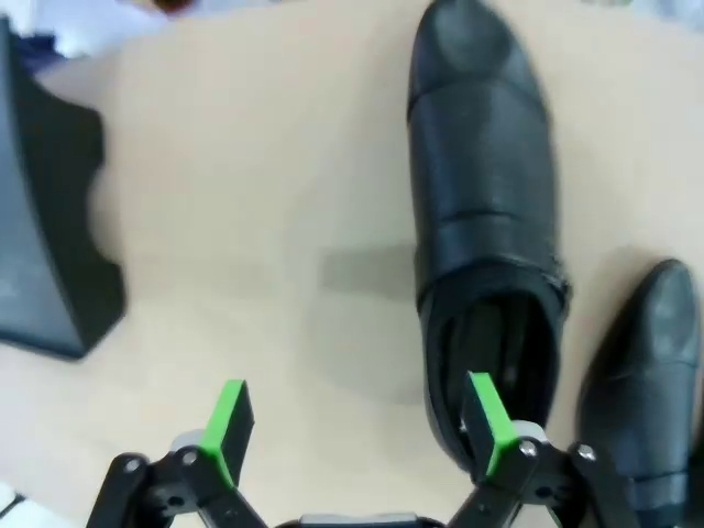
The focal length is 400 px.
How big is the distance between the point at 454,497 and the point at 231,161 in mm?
319

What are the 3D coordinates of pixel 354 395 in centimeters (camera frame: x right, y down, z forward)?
(0.1, 9.1, 28.4)

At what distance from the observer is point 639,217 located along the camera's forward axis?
22.4 centimetres

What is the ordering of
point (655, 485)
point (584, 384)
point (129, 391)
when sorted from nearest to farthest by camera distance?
point (655, 485)
point (584, 384)
point (129, 391)

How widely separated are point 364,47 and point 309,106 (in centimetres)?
5.2

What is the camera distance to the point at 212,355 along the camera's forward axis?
29.4cm

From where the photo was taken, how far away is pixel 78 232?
238 millimetres

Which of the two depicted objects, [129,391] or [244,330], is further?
[129,391]

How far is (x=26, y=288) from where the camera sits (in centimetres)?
22.2

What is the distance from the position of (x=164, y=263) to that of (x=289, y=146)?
0.13 metres

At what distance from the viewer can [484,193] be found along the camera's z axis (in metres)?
0.17

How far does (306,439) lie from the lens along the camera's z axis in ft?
0.98

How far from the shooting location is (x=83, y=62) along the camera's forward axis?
0.25 m

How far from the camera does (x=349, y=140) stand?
243 millimetres

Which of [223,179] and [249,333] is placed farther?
[249,333]

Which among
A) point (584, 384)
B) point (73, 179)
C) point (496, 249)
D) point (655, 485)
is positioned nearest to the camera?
point (496, 249)

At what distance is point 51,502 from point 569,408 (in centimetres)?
71.9

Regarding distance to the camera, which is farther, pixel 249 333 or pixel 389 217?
pixel 249 333

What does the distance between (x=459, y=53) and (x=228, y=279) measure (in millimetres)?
211

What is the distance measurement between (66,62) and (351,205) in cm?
29.1

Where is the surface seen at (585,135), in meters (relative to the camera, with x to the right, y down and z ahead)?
(0.151, -0.088, 0.219)

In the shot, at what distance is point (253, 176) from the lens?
25.6 cm

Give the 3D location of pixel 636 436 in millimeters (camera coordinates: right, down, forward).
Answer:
(188, 109, 201)
